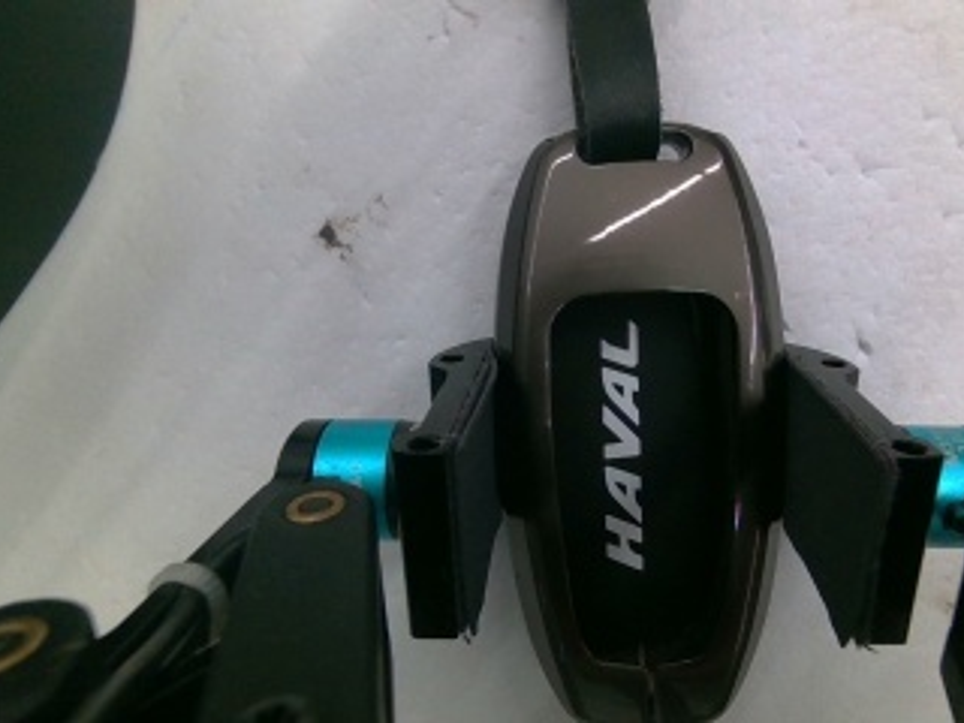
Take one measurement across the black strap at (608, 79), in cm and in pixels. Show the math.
Actual size ≈ 1.1 cm
Edges: (574, 83), (658, 75)
Size in the image = √((658 - 574)² + (83 - 75)²) = 84 px
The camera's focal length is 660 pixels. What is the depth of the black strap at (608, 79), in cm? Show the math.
Distance from the camera = focal length × actual size / size in the image = 660 × 1.1 / 84 = 8.6 cm
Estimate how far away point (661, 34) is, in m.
0.10
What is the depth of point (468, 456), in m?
0.07
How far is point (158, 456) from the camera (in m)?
0.11
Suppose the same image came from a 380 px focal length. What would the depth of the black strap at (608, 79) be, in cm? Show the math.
Distance from the camera = focal length × actual size / size in the image = 380 × 1.1 / 84 = 5.0 cm
